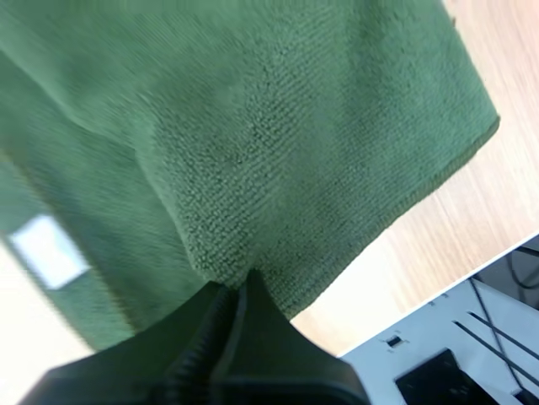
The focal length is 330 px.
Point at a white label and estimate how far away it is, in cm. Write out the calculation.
Pixel: (47, 250)
Endpoints: (27, 223), (70, 281)
Apparent span = sqrt((70 - 27)**2 + (281 - 223)**2) = 72 px
Actual span ~ 3.7 cm
Depth = focal length * actual span / apparent span = 330 * 3.7 / 72 = 17.0 cm
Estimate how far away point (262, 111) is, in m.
0.151
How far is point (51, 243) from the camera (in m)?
0.172
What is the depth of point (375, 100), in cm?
16.0
